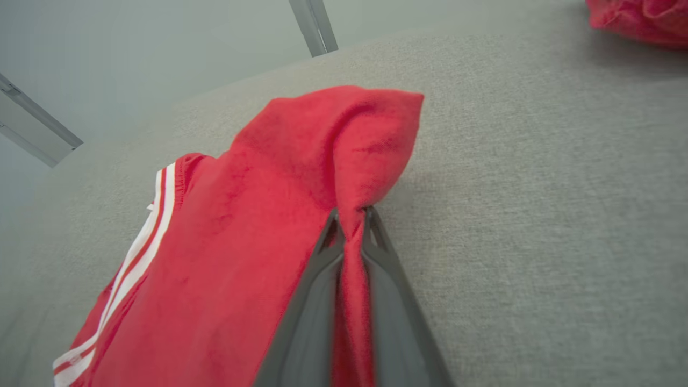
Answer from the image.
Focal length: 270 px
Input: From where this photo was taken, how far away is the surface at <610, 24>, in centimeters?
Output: around 15.5 centimeters
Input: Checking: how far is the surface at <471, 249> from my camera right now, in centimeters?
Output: around 13.0 centimeters
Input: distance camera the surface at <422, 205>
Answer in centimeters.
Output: around 15.2 centimeters
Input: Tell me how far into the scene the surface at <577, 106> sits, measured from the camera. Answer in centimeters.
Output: around 16.1 centimeters
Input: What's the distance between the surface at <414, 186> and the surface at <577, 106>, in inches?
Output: around 4.5 inches
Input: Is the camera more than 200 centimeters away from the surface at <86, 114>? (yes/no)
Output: no
